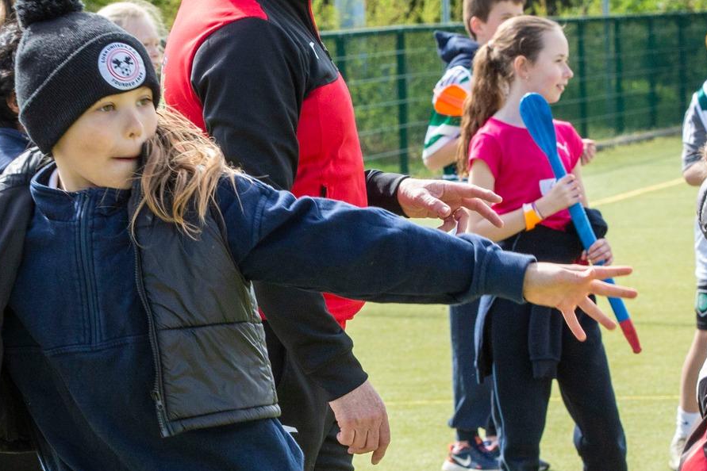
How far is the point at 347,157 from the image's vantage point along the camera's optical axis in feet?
12.5

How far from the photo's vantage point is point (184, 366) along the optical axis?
2.92m

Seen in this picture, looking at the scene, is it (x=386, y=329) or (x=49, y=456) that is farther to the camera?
(x=386, y=329)

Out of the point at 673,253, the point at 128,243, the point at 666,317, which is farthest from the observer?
the point at 673,253

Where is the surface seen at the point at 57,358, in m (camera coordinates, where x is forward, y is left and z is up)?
(3.00, 0.52, -0.22)

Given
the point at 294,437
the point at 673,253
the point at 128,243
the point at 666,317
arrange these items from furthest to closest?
the point at 673,253 > the point at 666,317 > the point at 294,437 > the point at 128,243

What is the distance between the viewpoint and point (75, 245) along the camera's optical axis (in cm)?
301

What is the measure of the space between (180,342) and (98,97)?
1.55ft

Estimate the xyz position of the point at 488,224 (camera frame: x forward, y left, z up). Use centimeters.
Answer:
(567, -45, 4)

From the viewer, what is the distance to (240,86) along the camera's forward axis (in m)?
3.59

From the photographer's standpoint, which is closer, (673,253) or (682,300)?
(682,300)

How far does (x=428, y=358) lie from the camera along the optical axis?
10.6m

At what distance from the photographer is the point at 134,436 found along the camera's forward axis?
2.98m

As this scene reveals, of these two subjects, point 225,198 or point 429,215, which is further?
point 429,215

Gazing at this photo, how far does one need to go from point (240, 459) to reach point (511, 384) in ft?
9.90

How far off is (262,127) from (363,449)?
2.31ft

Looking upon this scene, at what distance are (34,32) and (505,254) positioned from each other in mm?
965

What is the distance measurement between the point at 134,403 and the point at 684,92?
29011mm

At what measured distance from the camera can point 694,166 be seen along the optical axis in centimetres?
711

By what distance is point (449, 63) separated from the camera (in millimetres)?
8401

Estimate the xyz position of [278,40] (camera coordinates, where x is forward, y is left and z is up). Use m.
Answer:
(3.66, 0.16, 0.42)

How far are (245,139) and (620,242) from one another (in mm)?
12548

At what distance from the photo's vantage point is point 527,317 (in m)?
5.83
